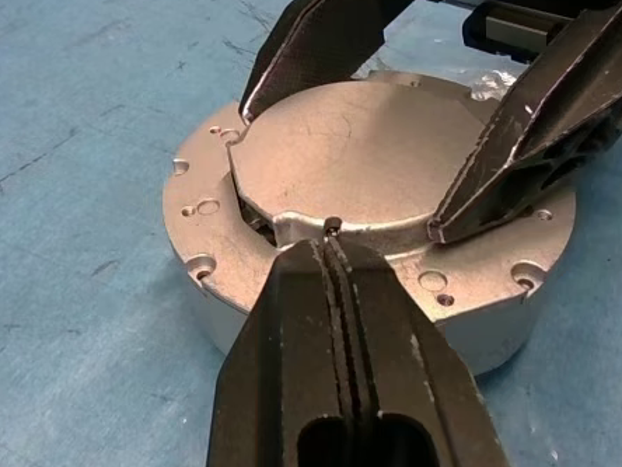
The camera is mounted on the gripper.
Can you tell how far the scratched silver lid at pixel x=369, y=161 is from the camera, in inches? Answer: 4.8 in or so.
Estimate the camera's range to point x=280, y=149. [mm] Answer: 128 mm or so.
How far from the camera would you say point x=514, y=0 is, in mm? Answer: It's about 152 mm away.
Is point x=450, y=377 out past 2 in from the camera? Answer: yes
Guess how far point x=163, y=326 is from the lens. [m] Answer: About 0.145 m from the camera.
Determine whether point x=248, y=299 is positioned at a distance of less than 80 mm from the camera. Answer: no
